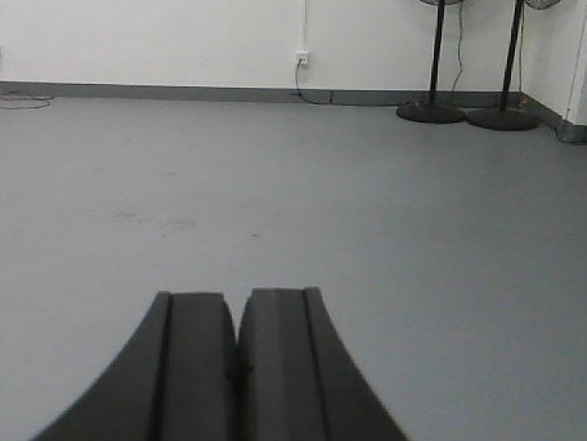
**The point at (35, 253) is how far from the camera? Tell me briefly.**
I'd estimate 208 centimeters.

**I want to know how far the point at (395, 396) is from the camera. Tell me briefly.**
The point at (395, 396) sits about 151 centimeters away.

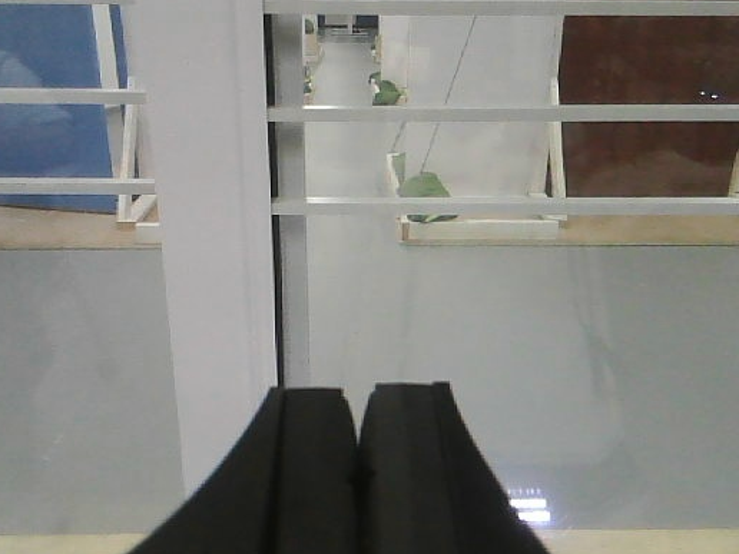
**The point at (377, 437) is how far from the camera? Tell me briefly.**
I'd estimate 10 centimeters.

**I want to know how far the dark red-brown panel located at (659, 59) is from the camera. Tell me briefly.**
The dark red-brown panel located at (659, 59) sits about 46 centimeters away.

